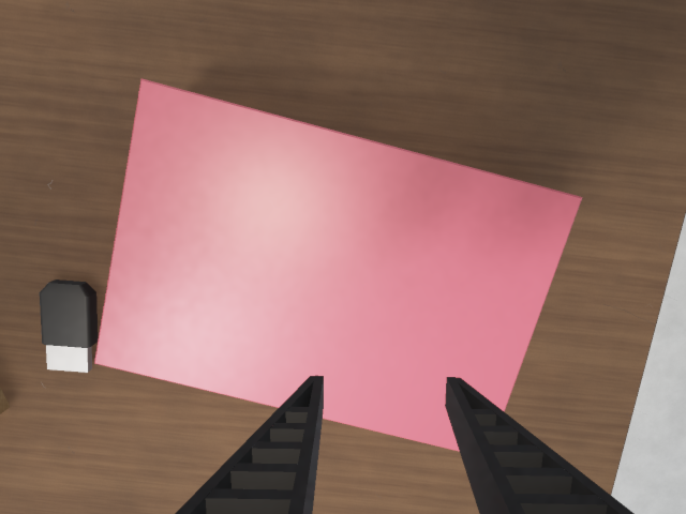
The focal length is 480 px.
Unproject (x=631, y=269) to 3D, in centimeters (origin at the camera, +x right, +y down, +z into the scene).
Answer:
(16.7, 0.7, 27.9)

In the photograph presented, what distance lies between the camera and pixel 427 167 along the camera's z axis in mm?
213

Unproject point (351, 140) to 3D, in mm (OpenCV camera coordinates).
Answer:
(4, -51, 211)

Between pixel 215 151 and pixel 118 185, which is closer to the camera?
pixel 215 151

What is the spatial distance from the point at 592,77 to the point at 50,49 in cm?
28.8

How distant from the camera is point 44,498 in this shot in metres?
0.31

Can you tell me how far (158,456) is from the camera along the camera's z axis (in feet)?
1.01

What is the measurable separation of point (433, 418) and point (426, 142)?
0.475 feet

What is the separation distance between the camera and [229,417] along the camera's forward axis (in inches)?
11.82

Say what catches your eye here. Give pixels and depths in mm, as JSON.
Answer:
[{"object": "plug", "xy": [69, 324], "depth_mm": 277}, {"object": "box", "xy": [322, 266], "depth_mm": 223}]

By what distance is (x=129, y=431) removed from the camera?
0.30m

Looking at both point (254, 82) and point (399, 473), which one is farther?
point (399, 473)

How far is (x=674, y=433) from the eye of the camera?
0.98 meters

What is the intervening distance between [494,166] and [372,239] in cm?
9.5

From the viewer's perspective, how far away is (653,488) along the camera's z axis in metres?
1.01

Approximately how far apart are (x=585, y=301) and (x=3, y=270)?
1.119 feet

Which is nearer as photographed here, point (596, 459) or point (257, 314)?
point (257, 314)

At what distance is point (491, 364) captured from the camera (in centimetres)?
23.2
